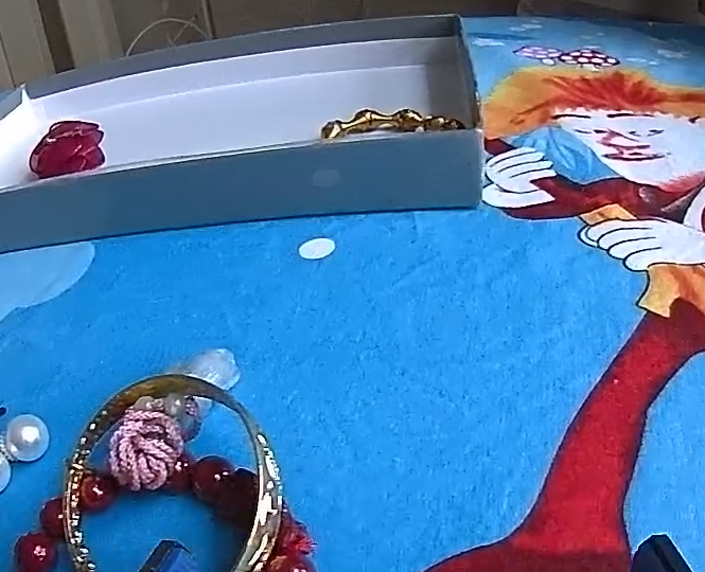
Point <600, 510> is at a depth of 13.8 cm.
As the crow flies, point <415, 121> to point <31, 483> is 21.5 cm.
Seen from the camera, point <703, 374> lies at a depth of 16.6 cm.
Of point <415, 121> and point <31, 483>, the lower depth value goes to point <31, 483>.
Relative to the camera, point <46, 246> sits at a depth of 26.7 cm.
